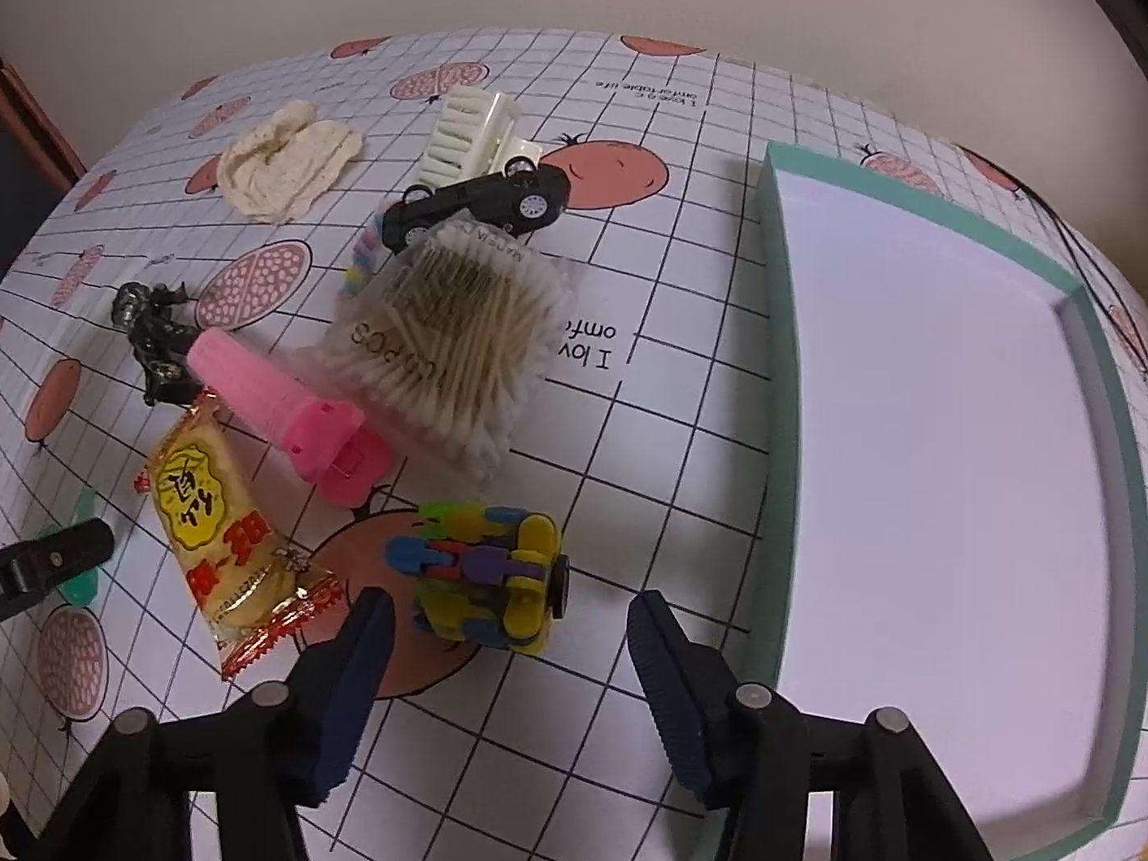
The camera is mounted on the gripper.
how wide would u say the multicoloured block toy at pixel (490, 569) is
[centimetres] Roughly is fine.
5 centimetres
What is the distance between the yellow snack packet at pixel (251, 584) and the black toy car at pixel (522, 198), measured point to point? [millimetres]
161 millimetres
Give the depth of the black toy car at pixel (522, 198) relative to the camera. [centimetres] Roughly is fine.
16 centimetres
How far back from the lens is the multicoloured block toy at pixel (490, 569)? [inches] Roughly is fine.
5 inches
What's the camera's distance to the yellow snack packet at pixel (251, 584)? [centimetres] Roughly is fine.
14 centimetres
